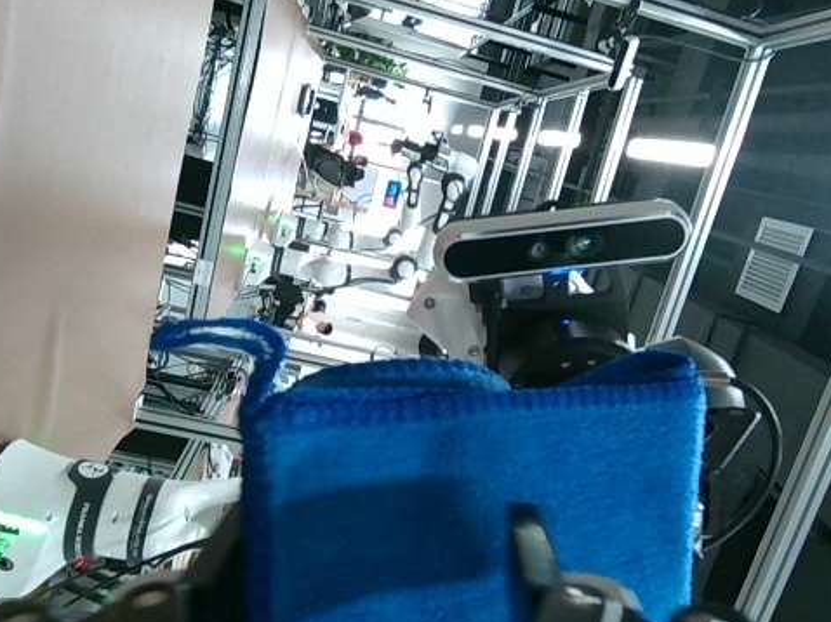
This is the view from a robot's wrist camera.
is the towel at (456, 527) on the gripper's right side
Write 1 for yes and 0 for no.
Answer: 1
